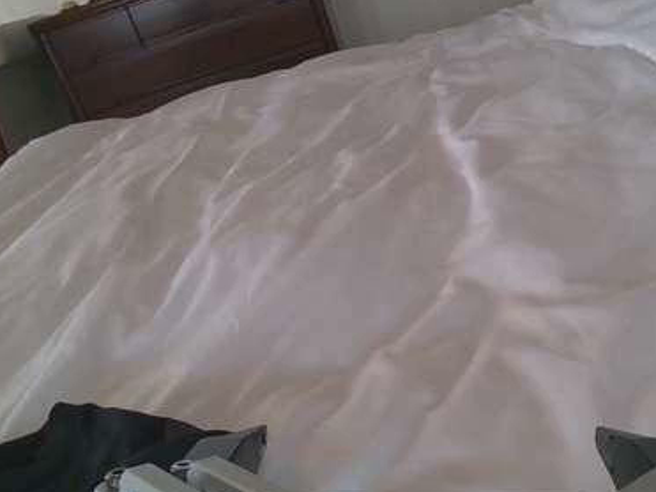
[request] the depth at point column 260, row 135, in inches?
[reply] Point column 260, row 135 is at a depth of 40.9 in.
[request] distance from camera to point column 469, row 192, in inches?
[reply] The depth of point column 469, row 192 is 23.9 in.
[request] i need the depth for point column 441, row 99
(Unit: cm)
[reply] The camera is separated from point column 441, row 99 by 93.9 cm.
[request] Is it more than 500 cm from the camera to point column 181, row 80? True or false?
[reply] False
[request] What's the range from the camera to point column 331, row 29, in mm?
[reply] Relative to the camera, point column 331, row 29 sits at a depth of 2919 mm.
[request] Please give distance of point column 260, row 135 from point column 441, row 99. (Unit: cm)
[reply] The segment joining point column 260, row 135 and point column 441, row 99 has a length of 27.2 cm.
